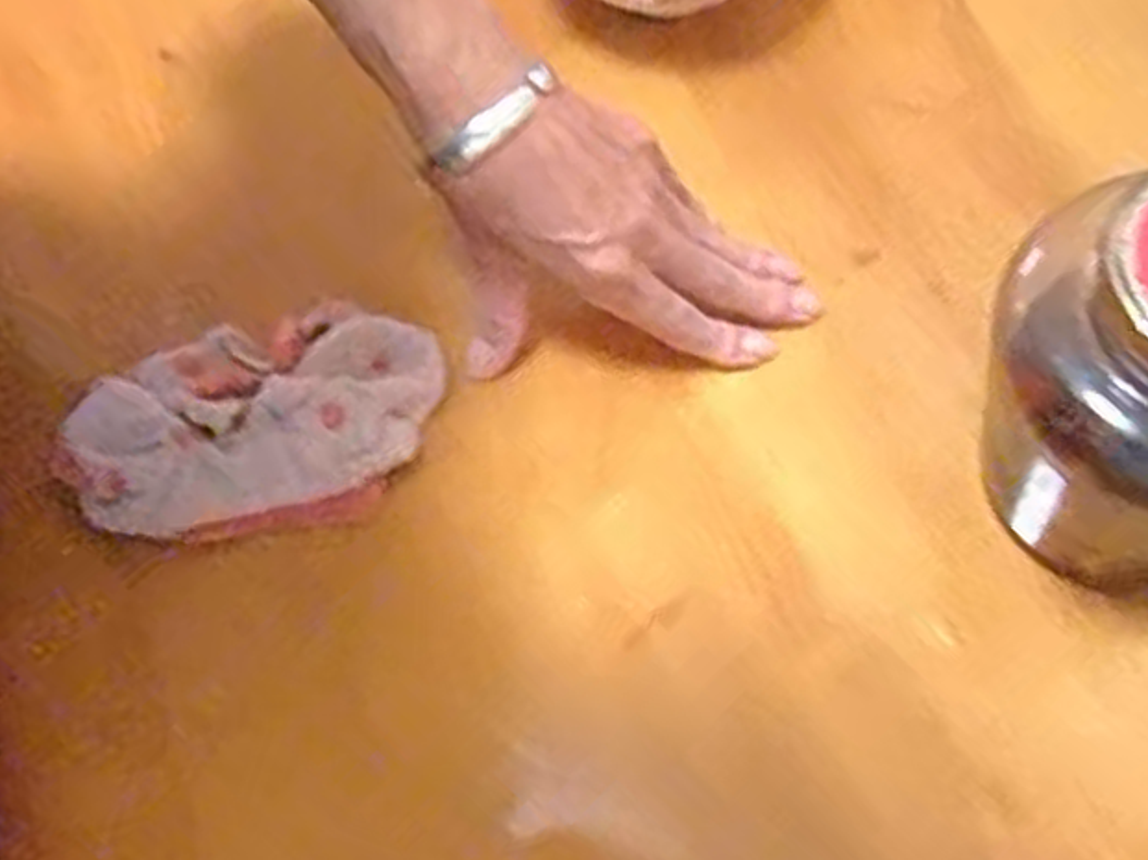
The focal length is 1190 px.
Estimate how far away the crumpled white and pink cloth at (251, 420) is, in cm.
45.6
